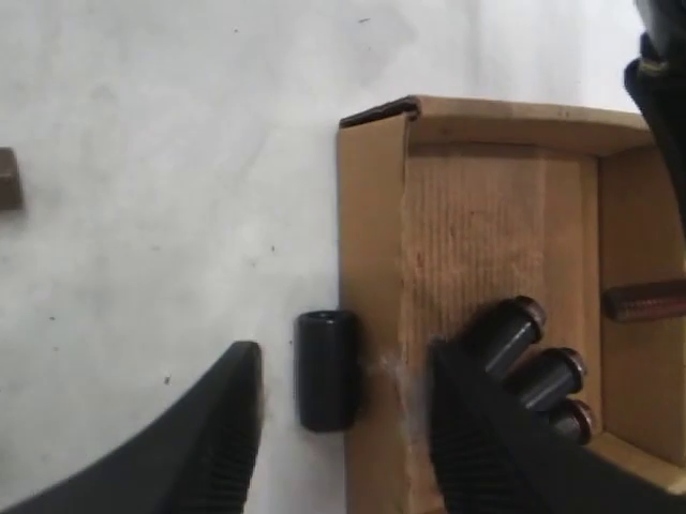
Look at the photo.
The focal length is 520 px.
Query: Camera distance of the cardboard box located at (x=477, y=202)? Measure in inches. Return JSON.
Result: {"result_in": 8.2}
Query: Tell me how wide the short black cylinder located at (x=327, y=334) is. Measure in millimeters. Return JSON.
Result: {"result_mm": 20}
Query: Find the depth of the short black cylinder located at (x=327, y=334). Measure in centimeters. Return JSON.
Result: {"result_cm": 15.7}
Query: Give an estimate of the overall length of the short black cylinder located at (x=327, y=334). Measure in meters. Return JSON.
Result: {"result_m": 0.036}
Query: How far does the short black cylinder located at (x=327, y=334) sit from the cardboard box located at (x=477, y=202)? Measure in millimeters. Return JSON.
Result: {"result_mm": 89}
